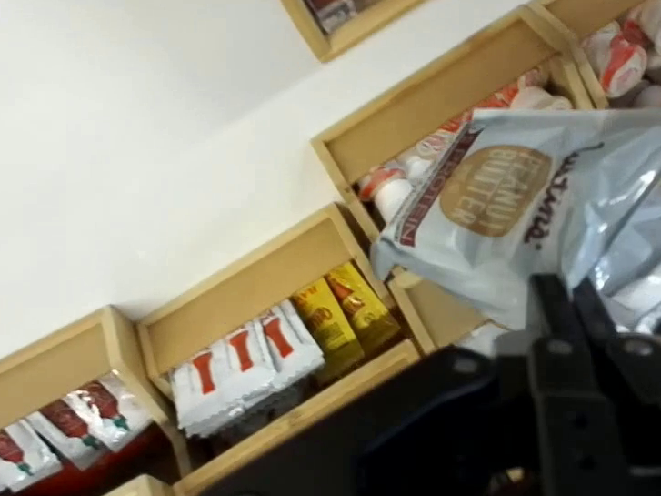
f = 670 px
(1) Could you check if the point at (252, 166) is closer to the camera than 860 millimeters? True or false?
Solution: true
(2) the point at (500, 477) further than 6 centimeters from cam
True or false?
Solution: true
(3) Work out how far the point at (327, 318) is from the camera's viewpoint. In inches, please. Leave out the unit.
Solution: 18.3
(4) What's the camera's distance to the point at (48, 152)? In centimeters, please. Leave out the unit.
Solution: 38.9
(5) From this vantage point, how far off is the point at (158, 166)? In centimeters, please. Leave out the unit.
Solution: 41.5
